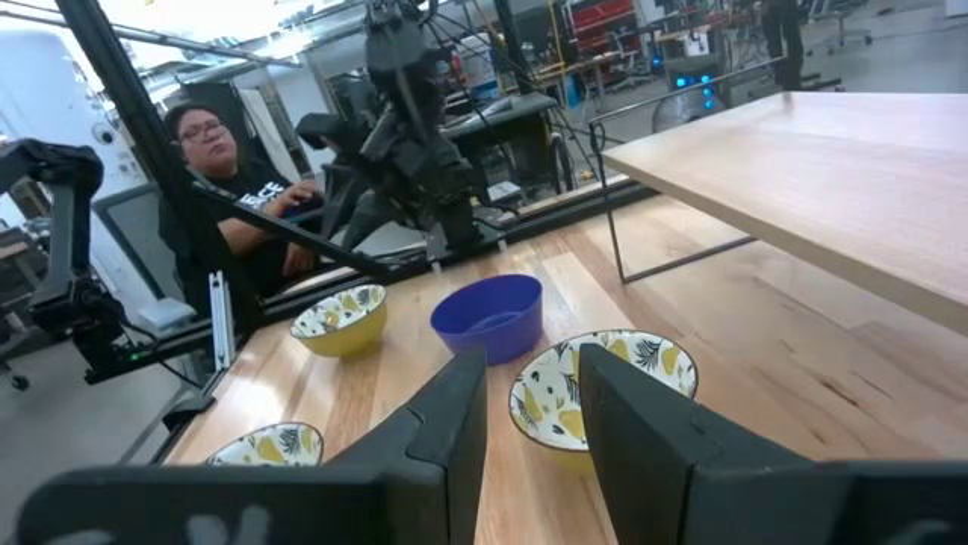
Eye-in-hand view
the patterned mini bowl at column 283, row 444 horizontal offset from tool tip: left: 17 centimetres
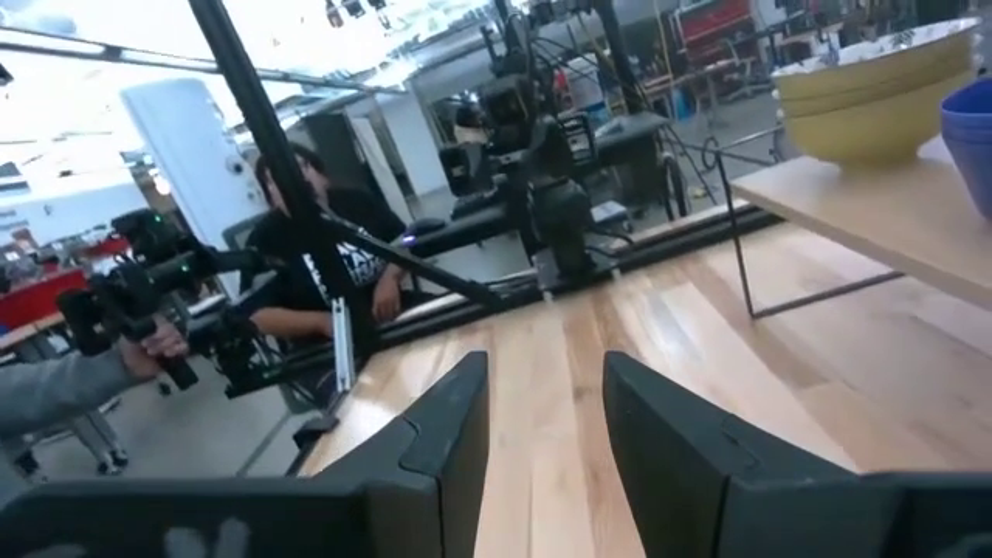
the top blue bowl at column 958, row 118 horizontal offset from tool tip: right: 19 centimetres
